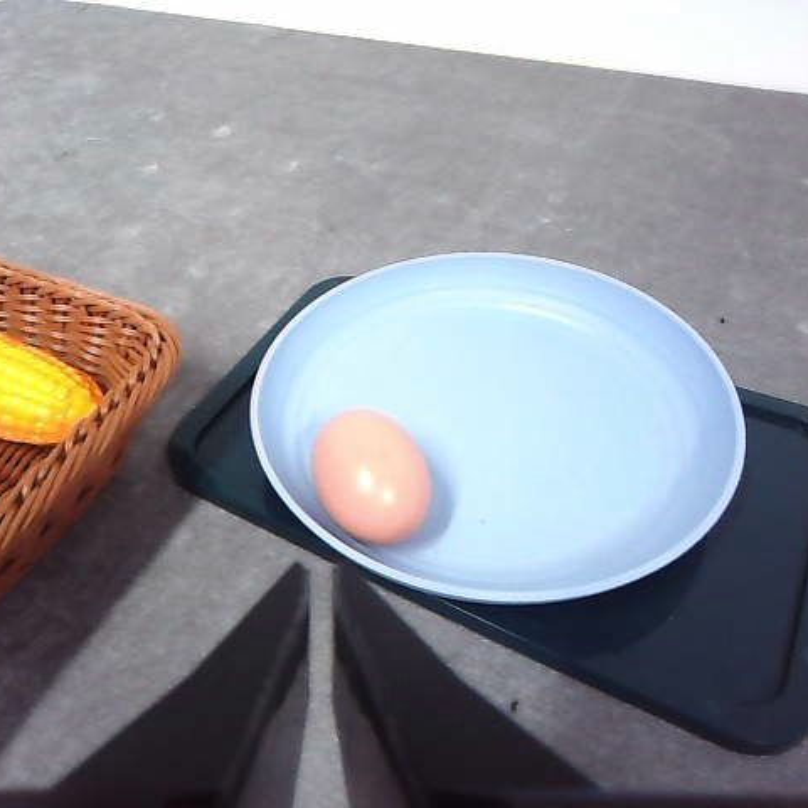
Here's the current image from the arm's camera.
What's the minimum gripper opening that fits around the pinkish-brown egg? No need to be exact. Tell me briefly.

The pinkish-brown egg has a width of 5 cm.

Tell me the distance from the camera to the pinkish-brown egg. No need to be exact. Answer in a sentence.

As far as I can tell, the pinkish-brown egg is 28 cm from the camera.

